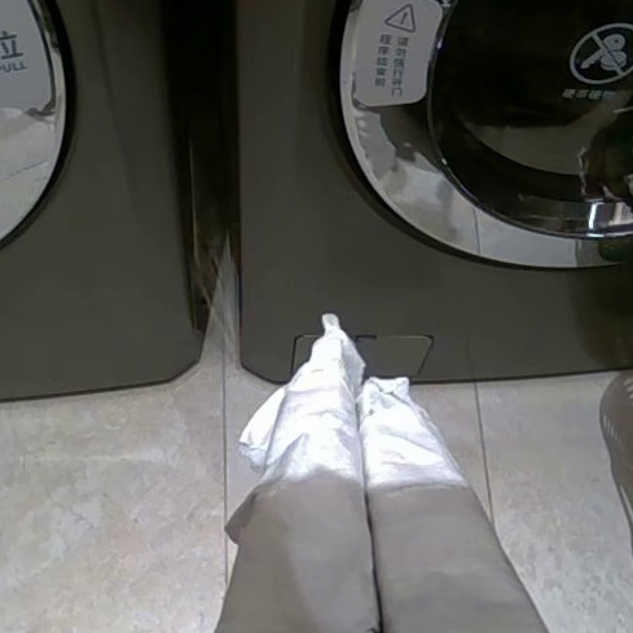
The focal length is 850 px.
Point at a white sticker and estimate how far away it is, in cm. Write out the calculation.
Position in the image: (399, 17)
Opposite edges: (354, 40), (430, 56)
Apparent size = √((430 − 354)² + (56 − 40)²) = 78 px
True size ≈ 5.5 cm
Depth = focal length × true size / apparent size = 850 × 5.5 / 78 = 59.9 cm
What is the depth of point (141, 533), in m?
1.064
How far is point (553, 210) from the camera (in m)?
0.778
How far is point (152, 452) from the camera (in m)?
1.103
